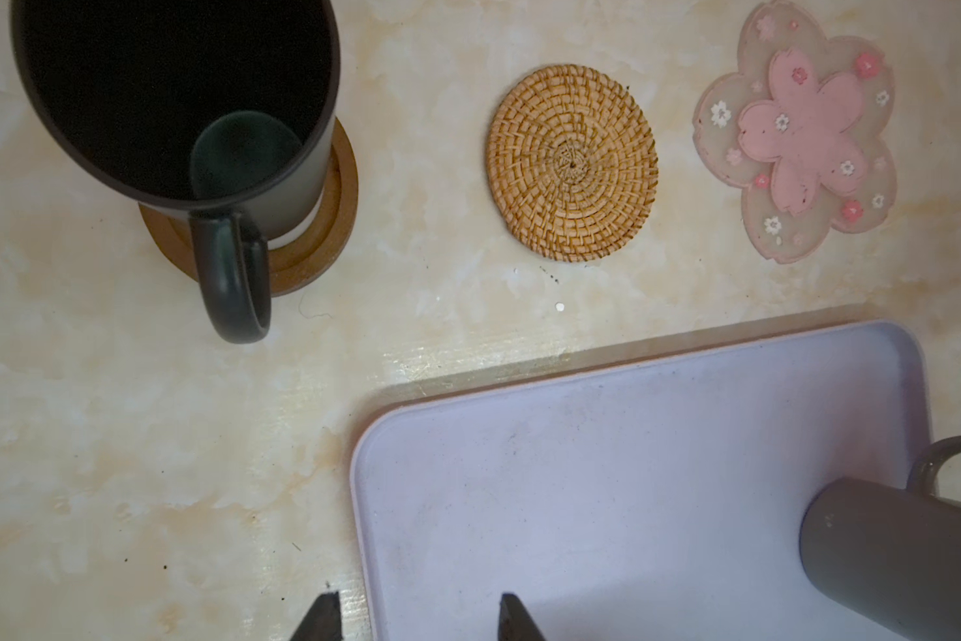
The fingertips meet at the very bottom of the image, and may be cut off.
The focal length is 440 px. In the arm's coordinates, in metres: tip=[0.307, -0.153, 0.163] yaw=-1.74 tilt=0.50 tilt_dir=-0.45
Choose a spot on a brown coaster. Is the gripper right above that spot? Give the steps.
Brown coaster: at (330, 224)
Spot straight below the gripper: (373, 465)
Offset right in the image ≈ -0.023 m
Offset up in the image ≈ 0.122 m
Image right, in the arm's axes = (cos(yaw), sin(yaw)) = (cos(-1.74), sin(-1.74)) = (-0.168, -0.986)
Image up, in the arm's axes = (-sin(yaw), cos(yaw)) = (0.986, -0.168)
Move = offset right × image right + offset up × image up = -0.023 × (-0.168, -0.986) + 0.122 × (0.986, -0.168) = (0.124, 0.002) m
New position = tip + move = (0.307, -0.153) + (0.124, 0.002) = (0.431, -0.151) m
Length of the move = √(0.124² + 0.002²) = 0.124 m
Lined up (within 0.02 m)? 0.124 ≥ 0.02, so no
